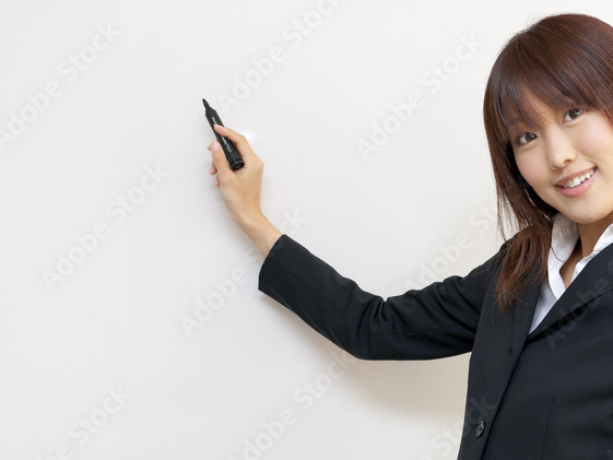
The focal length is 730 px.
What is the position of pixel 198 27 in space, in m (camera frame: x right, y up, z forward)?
(-0.16, 0.31, 1.15)

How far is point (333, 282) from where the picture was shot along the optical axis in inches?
42.2

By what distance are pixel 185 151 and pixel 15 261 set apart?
1.00 ft

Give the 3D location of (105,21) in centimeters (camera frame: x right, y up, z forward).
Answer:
(-30, 31, 114)

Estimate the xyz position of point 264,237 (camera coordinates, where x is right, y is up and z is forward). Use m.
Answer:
(-0.06, -0.01, 1.10)

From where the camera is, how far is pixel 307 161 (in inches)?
45.4

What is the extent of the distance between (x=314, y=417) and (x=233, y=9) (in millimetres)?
644

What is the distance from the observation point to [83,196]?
3.74ft

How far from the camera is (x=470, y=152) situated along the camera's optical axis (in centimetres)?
116

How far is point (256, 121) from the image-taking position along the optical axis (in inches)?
45.4

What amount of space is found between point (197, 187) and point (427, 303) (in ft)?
1.29

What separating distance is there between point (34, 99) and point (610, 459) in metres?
0.93

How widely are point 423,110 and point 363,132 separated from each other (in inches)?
4.0

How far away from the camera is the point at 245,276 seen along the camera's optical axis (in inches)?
45.0

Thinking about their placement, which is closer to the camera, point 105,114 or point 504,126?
point 504,126

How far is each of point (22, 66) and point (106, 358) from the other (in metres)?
0.46

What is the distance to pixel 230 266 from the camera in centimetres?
114

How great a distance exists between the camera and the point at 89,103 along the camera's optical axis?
44.9 inches

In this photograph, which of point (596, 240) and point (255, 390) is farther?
point (255, 390)

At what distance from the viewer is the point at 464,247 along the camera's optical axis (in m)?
1.17

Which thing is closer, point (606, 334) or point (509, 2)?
point (606, 334)
